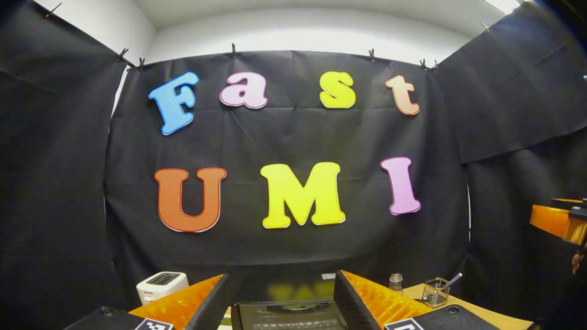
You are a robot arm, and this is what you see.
So which is further, the spot at pixel (157, 32) or the spot at pixel (300, 326)? Tell me briefly. Answer: The spot at pixel (157, 32) is deeper.
So which is further, the spot at pixel (432, 139) or the spot at pixel (178, 315)? Tell me briefly. Answer: The spot at pixel (432, 139) is deeper.
So which is further, the spot at pixel (194, 323) or the spot at pixel (344, 183)? Tell me briefly. Answer: The spot at pixel (344, 183) is deeper.
Distance from camera to the spot at pixel (152, 138): does it exceed 200 centimetres? Answer: no
How far off is the spot at pixel (344, 183) from the spot at pixel (432, 139)? No need to be exact. Tell me briefly. Answer: 51 centimetres
